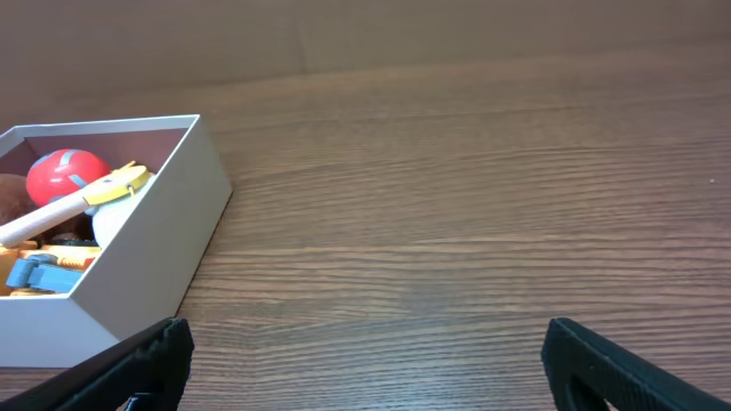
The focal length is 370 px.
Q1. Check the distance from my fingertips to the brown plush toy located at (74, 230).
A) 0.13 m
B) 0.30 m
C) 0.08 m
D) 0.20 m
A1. B

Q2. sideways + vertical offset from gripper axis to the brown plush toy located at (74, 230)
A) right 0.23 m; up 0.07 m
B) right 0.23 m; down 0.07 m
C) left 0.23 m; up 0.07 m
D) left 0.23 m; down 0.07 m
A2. D

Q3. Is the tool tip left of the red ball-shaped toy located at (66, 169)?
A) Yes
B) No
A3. B

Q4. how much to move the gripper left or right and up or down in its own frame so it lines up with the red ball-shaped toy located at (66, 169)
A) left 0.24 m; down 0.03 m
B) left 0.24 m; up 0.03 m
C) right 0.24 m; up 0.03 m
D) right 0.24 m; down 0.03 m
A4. A

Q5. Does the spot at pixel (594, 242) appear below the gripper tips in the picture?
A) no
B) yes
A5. A

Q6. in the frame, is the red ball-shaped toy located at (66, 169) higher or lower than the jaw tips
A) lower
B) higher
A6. B

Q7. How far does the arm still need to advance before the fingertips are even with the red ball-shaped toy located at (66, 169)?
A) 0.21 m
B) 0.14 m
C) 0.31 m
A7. A

